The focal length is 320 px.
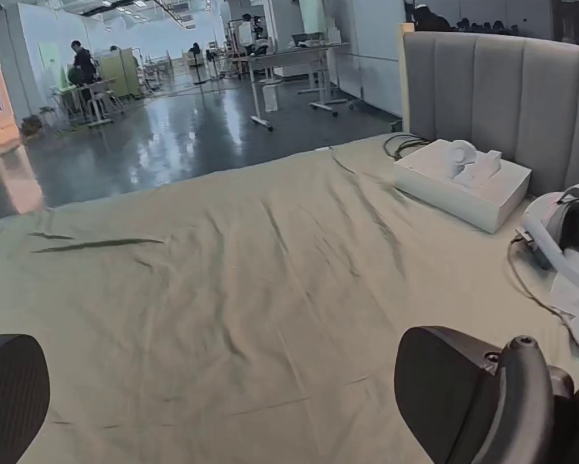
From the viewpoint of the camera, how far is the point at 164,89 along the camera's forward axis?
5.658 meters

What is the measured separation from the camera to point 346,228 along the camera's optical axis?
66.2cm

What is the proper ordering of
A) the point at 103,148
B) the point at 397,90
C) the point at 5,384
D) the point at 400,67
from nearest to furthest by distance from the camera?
1. the point at 5,384
2. the point at 400,67
3. the point at 397,90
4. the point at 103,148

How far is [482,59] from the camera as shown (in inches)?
26.03

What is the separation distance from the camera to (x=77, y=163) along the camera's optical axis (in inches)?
118.39

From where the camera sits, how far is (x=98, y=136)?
12.894ft

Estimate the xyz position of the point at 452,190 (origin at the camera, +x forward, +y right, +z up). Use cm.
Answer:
(63.4, 34.7, 7.5)

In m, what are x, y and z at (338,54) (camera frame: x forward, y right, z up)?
(3.744, 0.722, 2.240)

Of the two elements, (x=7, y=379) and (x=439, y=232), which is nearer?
(x=7, y=379)

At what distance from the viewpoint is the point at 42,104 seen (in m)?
4.874

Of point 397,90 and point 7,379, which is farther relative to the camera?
point 397,90

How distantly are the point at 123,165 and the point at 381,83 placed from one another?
2684 mm

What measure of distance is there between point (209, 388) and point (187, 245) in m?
0.346

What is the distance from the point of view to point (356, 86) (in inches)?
139.43

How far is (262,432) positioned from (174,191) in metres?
0.734

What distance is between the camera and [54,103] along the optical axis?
196.20 inches

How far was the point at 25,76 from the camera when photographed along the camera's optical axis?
448.7 cm

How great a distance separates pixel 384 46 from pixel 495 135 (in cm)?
242.2

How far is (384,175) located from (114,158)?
3010 millimetres

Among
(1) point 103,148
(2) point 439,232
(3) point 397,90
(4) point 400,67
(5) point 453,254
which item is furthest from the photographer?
(1) point 103,148

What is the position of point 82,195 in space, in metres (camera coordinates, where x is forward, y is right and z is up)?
(2.226, -1.664, 0.257)

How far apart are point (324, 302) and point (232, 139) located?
2.706m

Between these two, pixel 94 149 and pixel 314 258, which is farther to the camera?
pixel 94 149
